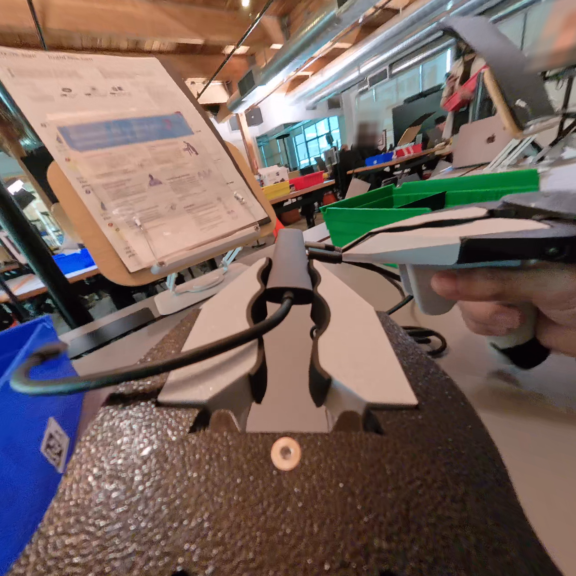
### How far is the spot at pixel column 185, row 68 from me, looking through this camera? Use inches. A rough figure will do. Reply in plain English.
Depth: 183 in.

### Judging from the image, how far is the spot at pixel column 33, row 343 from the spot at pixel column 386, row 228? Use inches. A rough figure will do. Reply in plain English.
approx 13 in

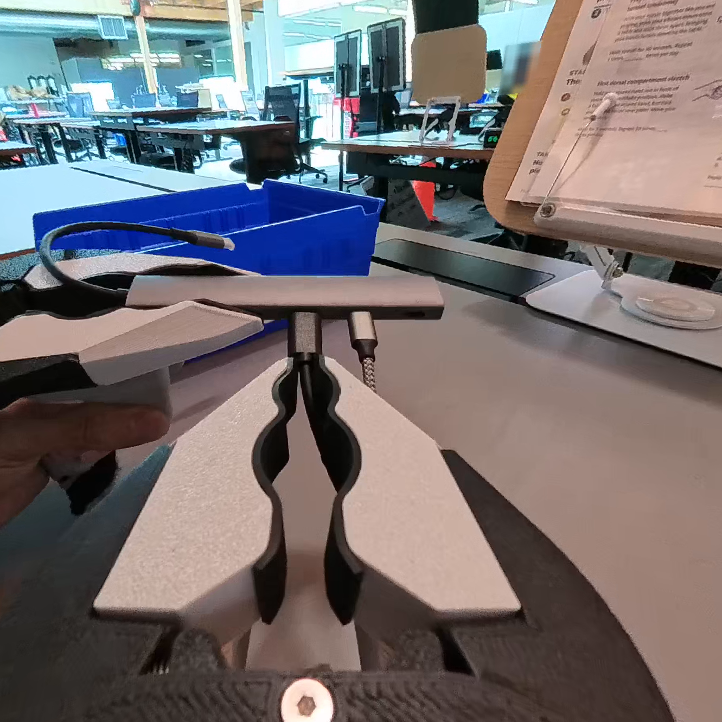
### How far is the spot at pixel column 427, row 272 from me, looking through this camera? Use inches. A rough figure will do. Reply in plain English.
Depth: 23 in.

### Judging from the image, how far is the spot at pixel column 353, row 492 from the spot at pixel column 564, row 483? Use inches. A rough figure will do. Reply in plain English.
approx 9 in

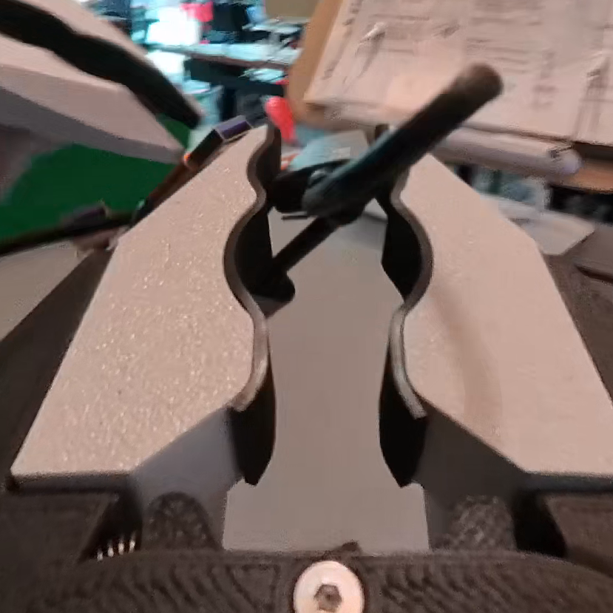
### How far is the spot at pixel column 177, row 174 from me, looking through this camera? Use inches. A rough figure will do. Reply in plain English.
Depth: 7 in.

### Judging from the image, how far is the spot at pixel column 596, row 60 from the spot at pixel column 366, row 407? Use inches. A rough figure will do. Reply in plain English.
approx 13 in

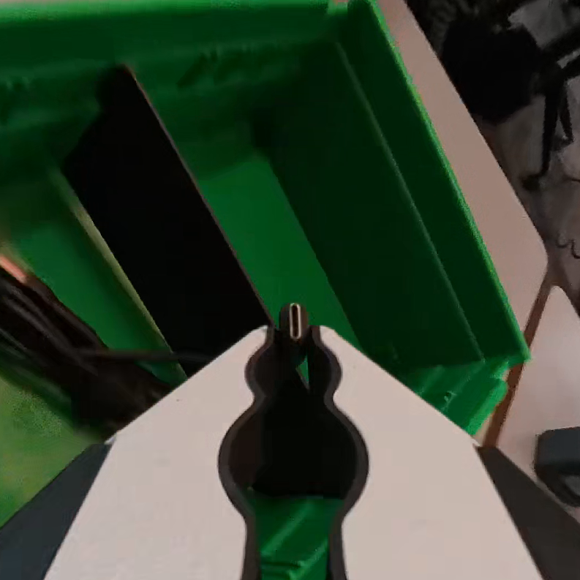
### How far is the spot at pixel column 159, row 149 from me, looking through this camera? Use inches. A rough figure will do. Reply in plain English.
Depth: 9 in.

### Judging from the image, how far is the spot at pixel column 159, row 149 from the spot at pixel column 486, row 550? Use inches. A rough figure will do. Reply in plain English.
approx 8 in

